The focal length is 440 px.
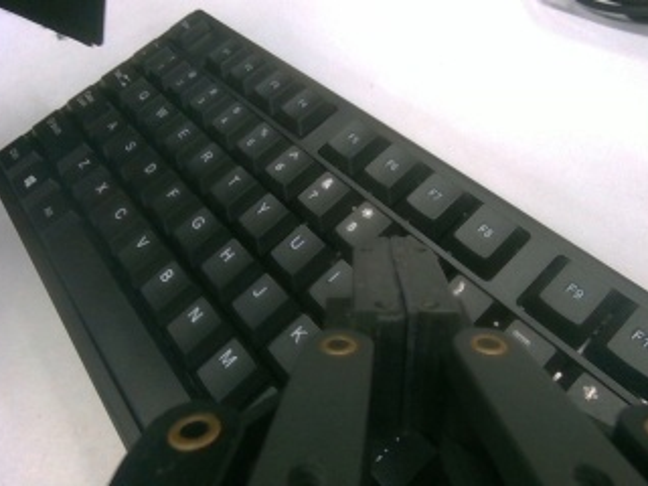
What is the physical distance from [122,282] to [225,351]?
0.052 m

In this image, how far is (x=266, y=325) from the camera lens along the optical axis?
0.418 feet

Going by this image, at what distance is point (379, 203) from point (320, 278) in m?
0.032

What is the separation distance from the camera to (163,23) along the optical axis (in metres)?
0.268

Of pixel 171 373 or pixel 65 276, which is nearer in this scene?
pixel 171 373

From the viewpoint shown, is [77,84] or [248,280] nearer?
[248,280]

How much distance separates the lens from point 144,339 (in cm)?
13.8

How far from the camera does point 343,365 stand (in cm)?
6.4

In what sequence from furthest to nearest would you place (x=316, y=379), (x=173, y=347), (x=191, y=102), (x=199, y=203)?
(x=191, y=102) → (x=199, y=203) → (x=173, y=347) → (x=316, y=379)

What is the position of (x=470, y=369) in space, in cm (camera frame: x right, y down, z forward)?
(2.1, 1.8, 6.2)

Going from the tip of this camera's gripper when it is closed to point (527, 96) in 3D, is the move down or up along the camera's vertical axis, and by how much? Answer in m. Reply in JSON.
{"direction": "up", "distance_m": 0.066}

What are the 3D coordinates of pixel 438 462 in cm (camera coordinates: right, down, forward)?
(2.2, 4.2, 8.2)

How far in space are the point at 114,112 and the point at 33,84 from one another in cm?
10.6

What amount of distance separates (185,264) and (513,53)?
0.534 feet

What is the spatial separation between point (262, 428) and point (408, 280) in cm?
4.0

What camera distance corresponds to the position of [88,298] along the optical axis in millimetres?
153

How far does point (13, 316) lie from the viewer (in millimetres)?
179

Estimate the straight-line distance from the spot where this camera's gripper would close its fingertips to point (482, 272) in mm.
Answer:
30

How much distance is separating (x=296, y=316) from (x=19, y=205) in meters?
0.139

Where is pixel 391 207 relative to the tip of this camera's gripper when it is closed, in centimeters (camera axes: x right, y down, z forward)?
(0.6, -1.8, 2.8)

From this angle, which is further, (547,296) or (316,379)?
(547,296)

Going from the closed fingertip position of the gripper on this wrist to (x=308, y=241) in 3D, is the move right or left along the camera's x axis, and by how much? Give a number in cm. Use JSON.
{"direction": "left", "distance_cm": 2.0}

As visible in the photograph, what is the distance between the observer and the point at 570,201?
14.7cm

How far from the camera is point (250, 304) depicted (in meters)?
0.132

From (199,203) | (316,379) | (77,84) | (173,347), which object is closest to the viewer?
(316,379)

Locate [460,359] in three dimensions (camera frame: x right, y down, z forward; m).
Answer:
(0.020, 0.017, 0.065)

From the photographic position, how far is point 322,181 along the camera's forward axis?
147 mm
